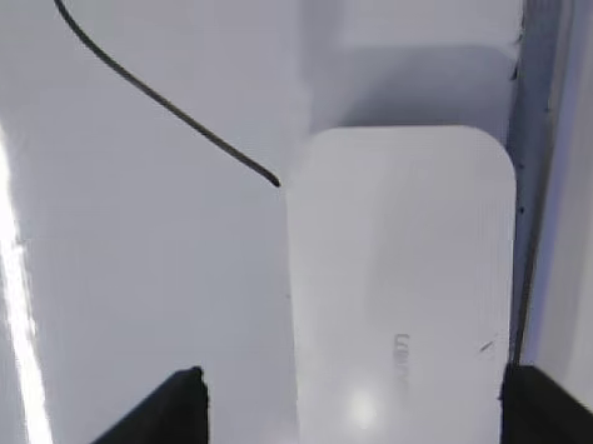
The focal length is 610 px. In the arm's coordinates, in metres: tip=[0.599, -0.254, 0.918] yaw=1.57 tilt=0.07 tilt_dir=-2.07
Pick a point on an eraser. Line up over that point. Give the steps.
Eraser: at (398, 328)
Going straight down, the gripper lands at: (360, 286)
Error right in the picture ≈ 0.011 m
Error up in the picture ≈ -0.012 m
Picture right, in the arm's axes = (cos(yaw), sin(yaw)) = (cos(1.57), sin(1.57)) = (0.001, 1.000)
Picture up, in the arm's axes = (-sin(yaw), cos(yaw)) = (-1.000, 0.001)
Move = error right × picture right + error up × picture up = 0.011 × (0.001, 1.000) + (-0.012) × (-1.000, 0.001) = (0.012, 0.011) m
New position = tip + move = (0.599, -0.254) + (0.012, 0.011) = (0.611, -0.243) m
Distance to move = √(0.012² + 0.011²) = 0.016 m
Lined up already (within 0.02 m)? 0.016 < 0.02, so yes
